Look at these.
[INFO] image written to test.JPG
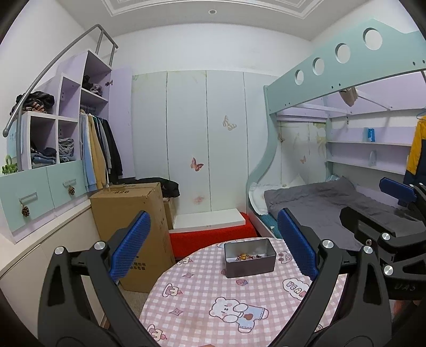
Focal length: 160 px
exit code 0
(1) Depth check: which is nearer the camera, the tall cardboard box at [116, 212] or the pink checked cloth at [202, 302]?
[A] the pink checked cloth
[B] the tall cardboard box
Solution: [A] the pink checked cloth
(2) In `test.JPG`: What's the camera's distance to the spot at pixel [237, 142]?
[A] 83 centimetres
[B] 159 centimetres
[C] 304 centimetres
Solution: [B] 159 centimetres
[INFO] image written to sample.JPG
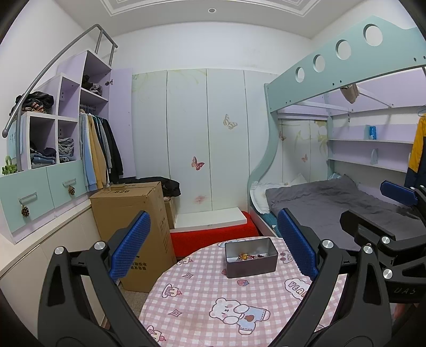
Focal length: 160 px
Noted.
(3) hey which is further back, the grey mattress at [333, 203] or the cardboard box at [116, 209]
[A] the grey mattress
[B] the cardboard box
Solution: [A] the grey mattress
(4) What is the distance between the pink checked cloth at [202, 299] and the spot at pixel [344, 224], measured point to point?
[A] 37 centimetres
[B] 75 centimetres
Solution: [A] 37 centimetres
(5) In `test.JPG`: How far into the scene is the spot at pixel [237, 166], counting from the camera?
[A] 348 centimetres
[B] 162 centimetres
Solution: [B] 162 centimetres
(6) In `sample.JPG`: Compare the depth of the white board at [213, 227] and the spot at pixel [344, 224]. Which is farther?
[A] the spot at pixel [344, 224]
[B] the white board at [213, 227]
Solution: [B] the white board at [213, 227]
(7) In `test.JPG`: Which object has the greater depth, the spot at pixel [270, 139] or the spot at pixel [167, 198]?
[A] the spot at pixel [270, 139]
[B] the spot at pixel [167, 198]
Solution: [A] the spot at pixel [270, 139]
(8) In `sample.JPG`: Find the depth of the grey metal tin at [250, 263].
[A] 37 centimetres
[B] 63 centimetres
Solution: [A] 37 centimetres
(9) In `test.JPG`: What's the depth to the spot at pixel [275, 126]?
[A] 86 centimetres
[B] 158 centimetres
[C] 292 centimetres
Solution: [B] 158 centimetres
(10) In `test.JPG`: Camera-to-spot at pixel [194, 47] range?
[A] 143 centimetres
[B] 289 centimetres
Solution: [A] 143 centimetres
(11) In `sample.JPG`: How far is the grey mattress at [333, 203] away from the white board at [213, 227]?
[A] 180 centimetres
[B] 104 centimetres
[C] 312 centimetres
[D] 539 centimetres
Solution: [B] 104 centimetres
